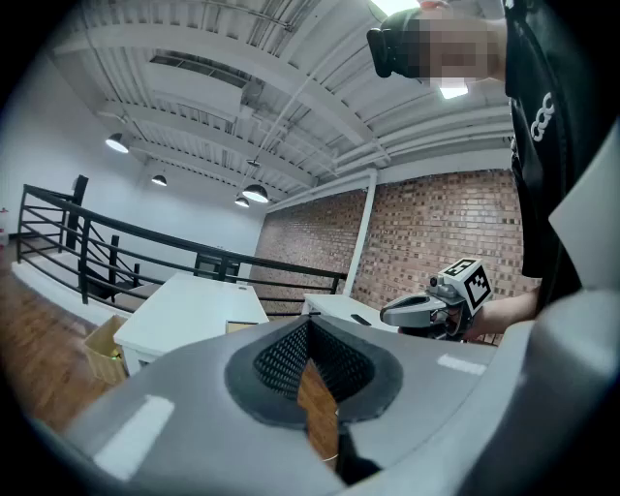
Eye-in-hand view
The z-distance from the camera to the spot at (410, 283) is 1.3 m.
The depth at the spot at (368, 282) is 1.8 m.
Straight-line distance, the spot at (410, 283) to the spot at (201, 203): 6.3 m.
From where the picture was taken, the spot at (303, 262) is about 3.1 m away.
A string stretched from the spot at (368, 282) to the spot at (303, 262) would measure 1.6 m.
When the spot at (296, 214) and the spot at (201, 203) are compared by distance to the camera, the closer is the spot at (296, 214).
Of the spot at (382, 216) and the spot at (272, 289), the one in front from the camera's view is the spot at (382, 216).
